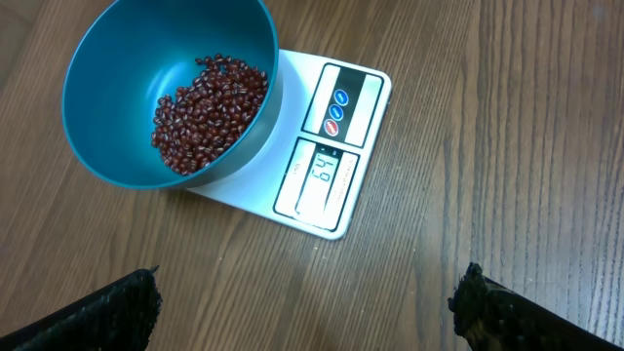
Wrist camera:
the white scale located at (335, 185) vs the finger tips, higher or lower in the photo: higher
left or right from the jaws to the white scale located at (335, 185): right
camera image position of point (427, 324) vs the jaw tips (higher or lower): lower
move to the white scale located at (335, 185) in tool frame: right 0.7 inches, down 2.0 inches and forward 6.3 inches
